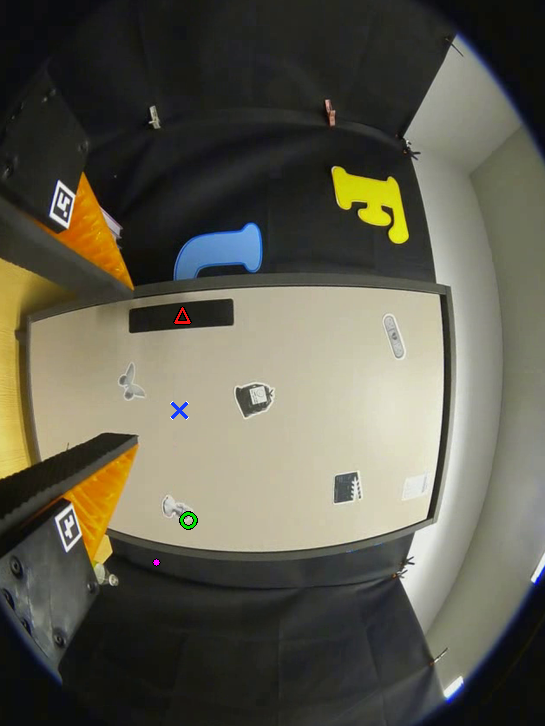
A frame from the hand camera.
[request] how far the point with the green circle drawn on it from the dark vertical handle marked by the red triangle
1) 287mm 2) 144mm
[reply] 1
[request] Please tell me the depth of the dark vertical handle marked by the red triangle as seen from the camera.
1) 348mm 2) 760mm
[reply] 1
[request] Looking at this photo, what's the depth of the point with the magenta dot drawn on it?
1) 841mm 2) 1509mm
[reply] 1
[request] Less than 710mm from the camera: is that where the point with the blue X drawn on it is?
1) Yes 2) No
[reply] 1
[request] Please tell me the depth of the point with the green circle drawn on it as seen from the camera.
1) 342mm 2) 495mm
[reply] 1
